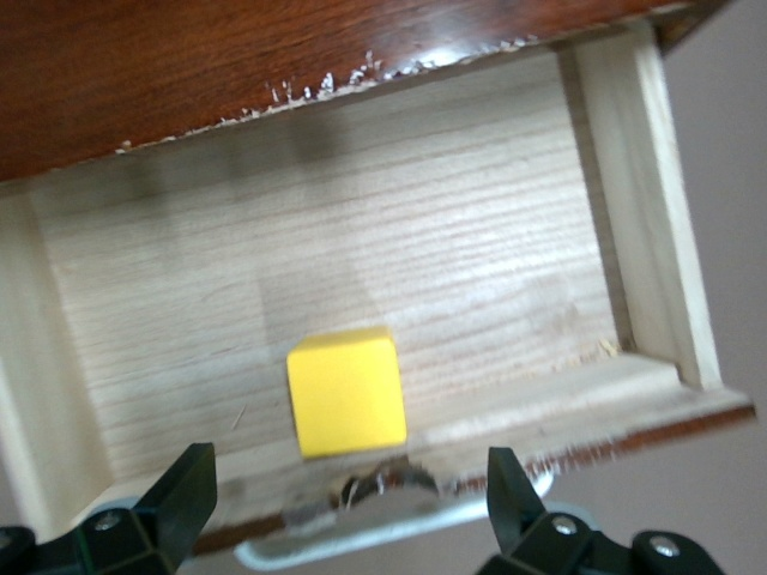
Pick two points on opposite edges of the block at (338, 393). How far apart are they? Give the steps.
Physical size ≈ 5.1 cm
Endpoints: (290, 401), (402, 383)
Size in the image = √((402 − 290)² + (401 − 383)²) = 113 px
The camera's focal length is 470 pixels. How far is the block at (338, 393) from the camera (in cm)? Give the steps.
Depth = focal length × physical size / size in the image = 470 × 5.1 / 113 = 21.2 cm
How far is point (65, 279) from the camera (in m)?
0.247
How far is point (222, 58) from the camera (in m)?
0.164
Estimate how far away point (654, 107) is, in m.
0.205
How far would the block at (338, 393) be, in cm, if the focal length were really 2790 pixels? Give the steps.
Depth = focal length × physical size / size in the image = 2790 × 5.1 / 113 = 125.9 cm
